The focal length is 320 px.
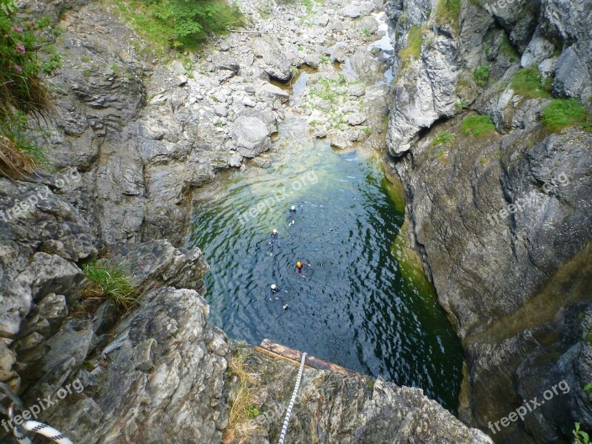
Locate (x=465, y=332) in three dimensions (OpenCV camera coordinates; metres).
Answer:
(7.09, 4.64, 13.50)

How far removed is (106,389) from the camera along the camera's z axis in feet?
19.4

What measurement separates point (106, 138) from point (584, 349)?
23400 millimetres

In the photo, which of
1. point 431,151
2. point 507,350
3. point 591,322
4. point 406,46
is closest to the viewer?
point 591,322

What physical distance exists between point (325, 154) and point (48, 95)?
2020 cm

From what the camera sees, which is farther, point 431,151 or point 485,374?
point 431,151

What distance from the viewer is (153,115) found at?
22.1 meters

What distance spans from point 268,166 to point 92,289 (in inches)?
691

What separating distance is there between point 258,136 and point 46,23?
17900 mm

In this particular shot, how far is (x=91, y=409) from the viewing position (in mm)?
5422

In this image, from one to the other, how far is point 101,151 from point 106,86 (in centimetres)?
459

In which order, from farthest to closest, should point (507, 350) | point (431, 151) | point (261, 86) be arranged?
point (261, 86) → point (431, 151) → point (507, 350)

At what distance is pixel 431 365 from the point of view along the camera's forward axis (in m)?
13.1

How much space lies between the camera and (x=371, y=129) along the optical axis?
27.0 metres

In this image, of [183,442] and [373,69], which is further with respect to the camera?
[373,69]

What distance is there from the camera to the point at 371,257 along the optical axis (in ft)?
57.8

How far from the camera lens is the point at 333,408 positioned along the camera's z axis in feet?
27.1

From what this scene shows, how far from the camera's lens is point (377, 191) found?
2228cm

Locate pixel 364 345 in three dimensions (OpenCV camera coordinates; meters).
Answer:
(2.93, 5.30, 13.76)

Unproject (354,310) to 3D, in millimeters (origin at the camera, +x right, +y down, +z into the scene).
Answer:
(2751, 4135, 15055)

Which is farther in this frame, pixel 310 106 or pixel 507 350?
pixel 310 106

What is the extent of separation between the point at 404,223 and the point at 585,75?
34.2ft

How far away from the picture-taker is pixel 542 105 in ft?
42.9
